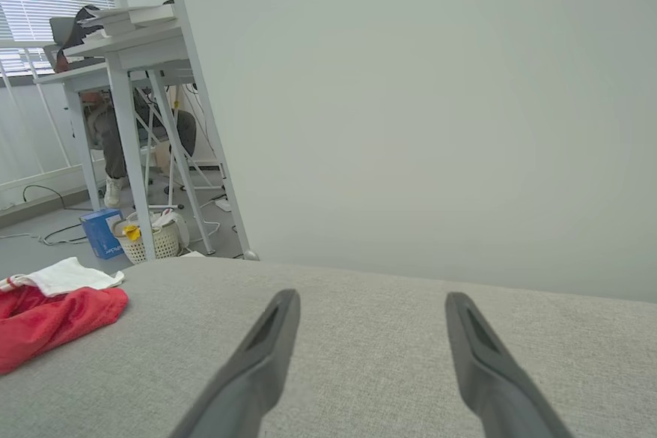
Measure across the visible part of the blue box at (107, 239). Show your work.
Real size: about 19.3 cm
Endpoints: (98, 211), (113, 256)
Size in pixels = sqrt((113 - 98)^2 + (256 - 211)^2) = 47 px
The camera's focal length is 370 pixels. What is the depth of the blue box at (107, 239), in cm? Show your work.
Depth = focal length * real size / size in pixels = 370 * 19.3 / 47 = 151.9 cm
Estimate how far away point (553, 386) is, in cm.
25.7
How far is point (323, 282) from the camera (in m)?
0.440
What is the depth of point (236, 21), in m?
0.608
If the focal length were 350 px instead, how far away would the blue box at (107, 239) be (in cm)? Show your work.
Depth = focal length * real size / size in pixels = 350 * 19.3 / 47 = 143.7 cm
